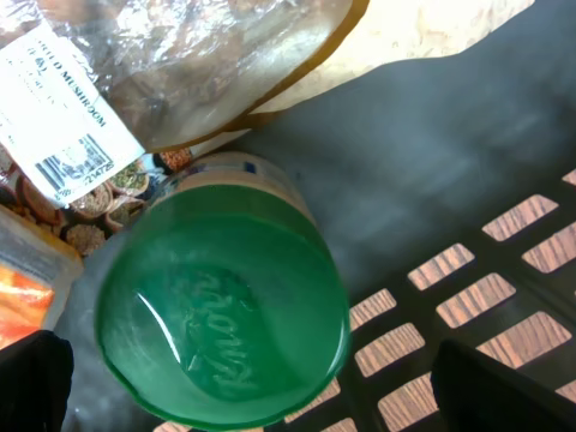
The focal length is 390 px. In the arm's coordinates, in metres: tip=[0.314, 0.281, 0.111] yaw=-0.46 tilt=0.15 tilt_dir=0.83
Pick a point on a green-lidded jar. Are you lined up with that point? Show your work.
Green-lidded jar: at (221, 318)
Spot straight below the gripper: (244, 354)
Offset right in the image ~ -0.006 m
Offset up in the image ~ 0.012 m
Image right, in the arm's axes = (cos(yaw), sin(yaw)) = (cos(-0.46), sin(-0.46)) = (0.896, -0.444)
Image up, in the arm's axes = (-sin(yaw), cos(yaw)) = (0.444, 0.896)
Move = offset right * image right + offset up * image up = -0.006 * (0.896, -0.444) + 0.012 * (0.444, 0.896) = (0.000, 0.013) m
Target = tip + move = (0.314, 0.281) + (0.000, 0.013) = (0.314, 0.294) m
Distance to move = sqrt(0.000**2 + 0.013**2) = 0.013 m
Lined up (within 0.02 m)? 0.013 < 0.02, so yes
